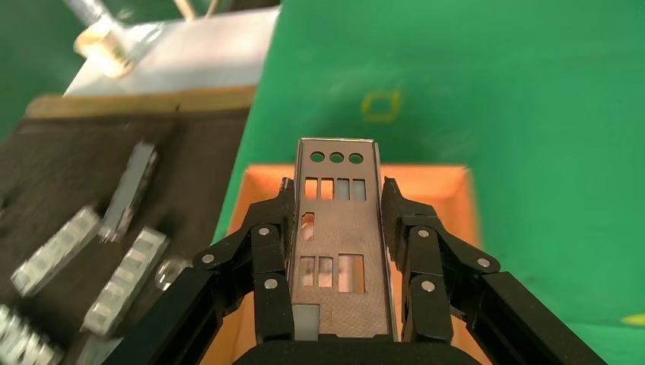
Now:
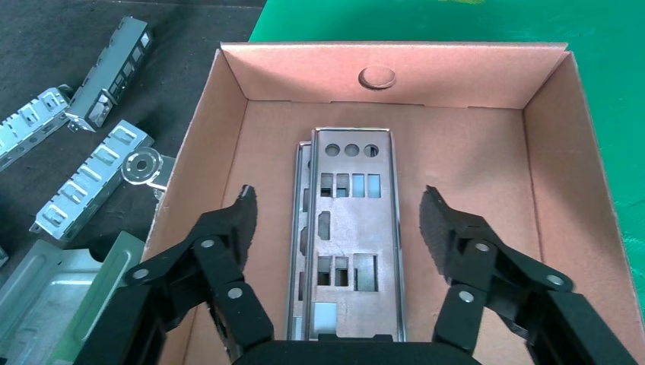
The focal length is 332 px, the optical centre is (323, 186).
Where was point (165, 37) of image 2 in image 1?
[167, 152]
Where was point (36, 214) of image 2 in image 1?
[83, 315]
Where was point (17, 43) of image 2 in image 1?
[47, 172]
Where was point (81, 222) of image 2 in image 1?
[121, 316]
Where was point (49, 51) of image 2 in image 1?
[74, 175]
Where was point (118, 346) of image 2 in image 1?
on the gripper
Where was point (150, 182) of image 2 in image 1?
hidden
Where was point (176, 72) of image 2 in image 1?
[180, 181]
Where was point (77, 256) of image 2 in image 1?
hidden
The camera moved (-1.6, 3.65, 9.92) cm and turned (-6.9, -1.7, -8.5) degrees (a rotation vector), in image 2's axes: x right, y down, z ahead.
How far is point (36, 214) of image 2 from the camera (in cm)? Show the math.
Match in image 1: (83, 315)
Lens distortion: small
Without the rotation = (83, 315) rotated by (6.9, 1.7, 8.5) degrees = (92, 235)
Shift in x = 92 - 36 = 56 px
Pixels from centre = 92 - 323 = -231 px
Depth = (focal length × move right - pixels from centre × move ahead) / shift = (332 × (-1.6) - (-231) × 9.92) / 56 = (-531.2 - (-2291.52)) / 56 = 1760.32 / 56 = 31.4 cm
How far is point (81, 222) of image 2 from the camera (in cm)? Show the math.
Match in image 1: (121, 316)
Lens distortion: small
Without the rotation = (121, 316) rotated by (6.9, 1.7, 8.5) degrees = (127, 242)
Shift in x = 127 - 81 = 46 px
Pixels from centre = 127 - 323 = -196 px
Depth = (focal length × move right - pixels from centre × move ahead) / shift = (332 × (-1.6) - (-196) × 9.92) / 46 = (-531.2 - (-1944.32)) / 46 = 1413.12 / 46 = 30.7 cm
